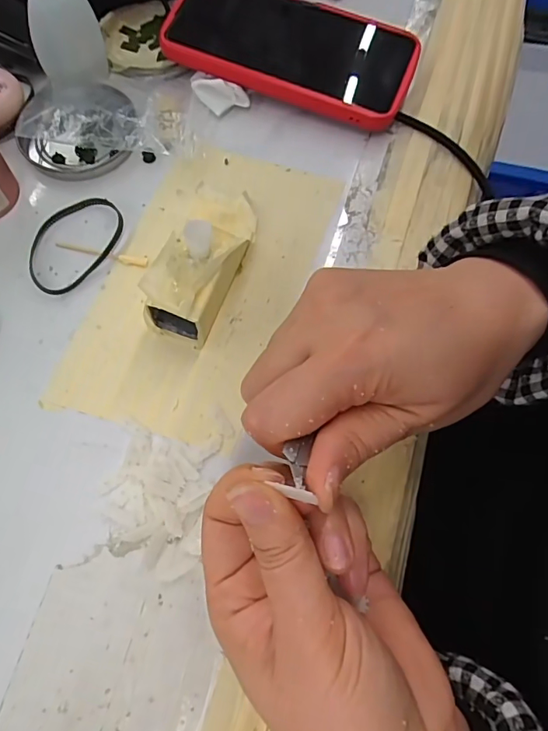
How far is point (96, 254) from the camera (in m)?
0.289
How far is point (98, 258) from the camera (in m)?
0.288
